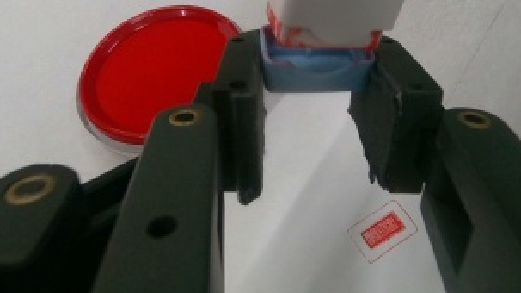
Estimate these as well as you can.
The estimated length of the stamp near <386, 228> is 2.1cm.
